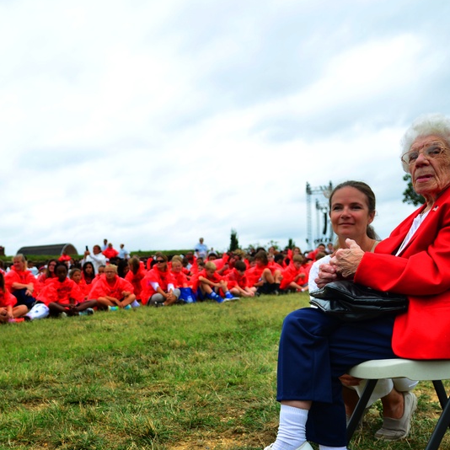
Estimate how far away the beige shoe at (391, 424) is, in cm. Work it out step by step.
Edge pixels: (412, 392), (388, 440)
Physical span across the line of sight ≈ 31.1 cm
Span in the image = √((412 - 388)² + (440 - 392)²) = 54 px
Focal length ≈ 550 px
Distance = focal length × physical span / span in the image = 550 × 31.1 / 54 = 316.8 cm
